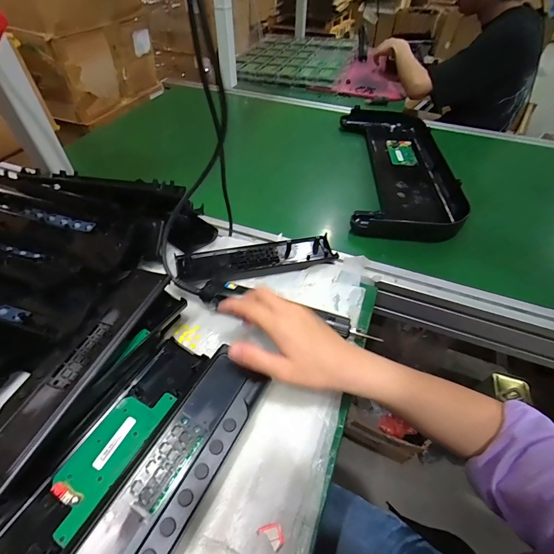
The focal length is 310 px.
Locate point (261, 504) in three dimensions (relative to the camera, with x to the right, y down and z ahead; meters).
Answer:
(-0.014, 0.212, 0.291)

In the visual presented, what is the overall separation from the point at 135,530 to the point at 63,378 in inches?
5.98

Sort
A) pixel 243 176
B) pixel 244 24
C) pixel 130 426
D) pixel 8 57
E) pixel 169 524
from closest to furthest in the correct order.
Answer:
pixel 169 524 → pixel 130 426 → pixel 8 57 → pixel 243 176 → pixel 244 24

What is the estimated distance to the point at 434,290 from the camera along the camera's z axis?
46.9cm

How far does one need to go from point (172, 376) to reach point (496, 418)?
1.176ft

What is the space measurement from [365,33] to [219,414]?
1.638m

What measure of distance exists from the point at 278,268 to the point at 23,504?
37.4 cm

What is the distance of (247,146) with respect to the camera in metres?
1.037

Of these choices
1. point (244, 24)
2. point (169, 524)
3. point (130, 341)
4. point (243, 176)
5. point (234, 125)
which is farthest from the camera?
point (244, 24)

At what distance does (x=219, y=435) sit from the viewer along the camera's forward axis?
0.295m

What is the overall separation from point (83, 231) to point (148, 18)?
1.984m

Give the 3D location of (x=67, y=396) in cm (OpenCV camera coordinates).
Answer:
(-19.7, 11.2, 29.3)

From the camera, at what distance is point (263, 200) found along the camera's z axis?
3.202ft

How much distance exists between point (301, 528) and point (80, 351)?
0.906ft

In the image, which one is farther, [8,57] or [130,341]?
[8,57]

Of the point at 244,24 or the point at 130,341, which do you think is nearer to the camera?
the point at 130,341

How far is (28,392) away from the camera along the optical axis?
0.303 metres

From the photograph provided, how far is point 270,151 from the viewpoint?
0.998 metres

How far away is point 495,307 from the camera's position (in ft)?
1.459

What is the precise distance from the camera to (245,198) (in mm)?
996

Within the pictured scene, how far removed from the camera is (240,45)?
1.955 meters

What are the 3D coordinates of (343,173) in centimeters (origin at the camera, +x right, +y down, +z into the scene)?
(16.9, -26.3, 79.2)

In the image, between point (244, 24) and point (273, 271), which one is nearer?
point (273, 271)
